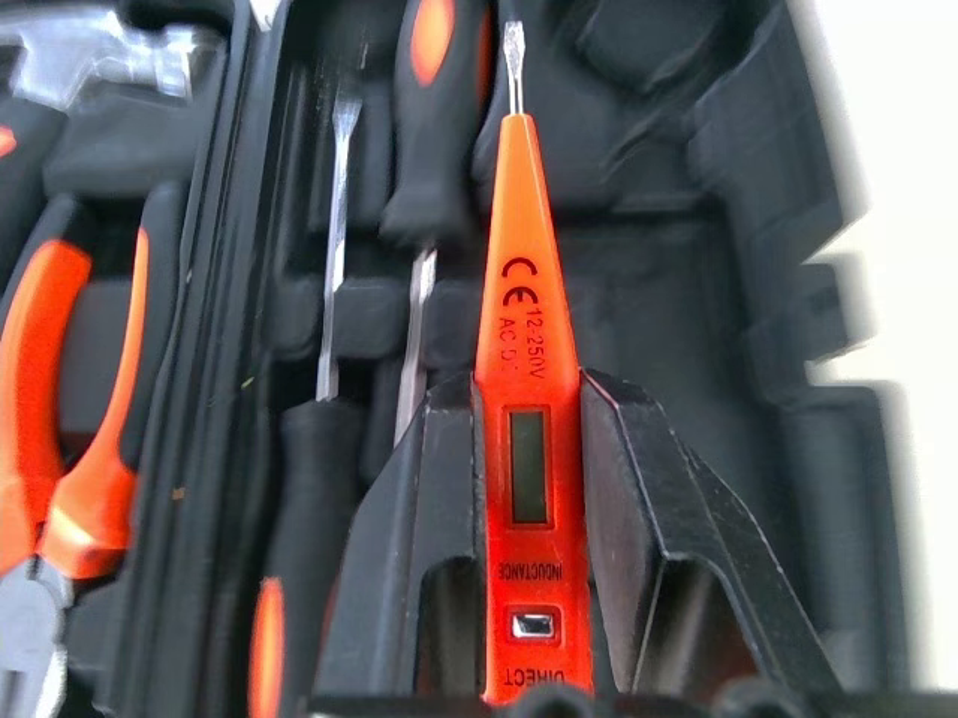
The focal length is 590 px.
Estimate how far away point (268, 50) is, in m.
0.168
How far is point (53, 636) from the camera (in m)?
0.137
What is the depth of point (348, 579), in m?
0.059
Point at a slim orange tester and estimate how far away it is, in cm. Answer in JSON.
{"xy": [514, 268], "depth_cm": 9.7}
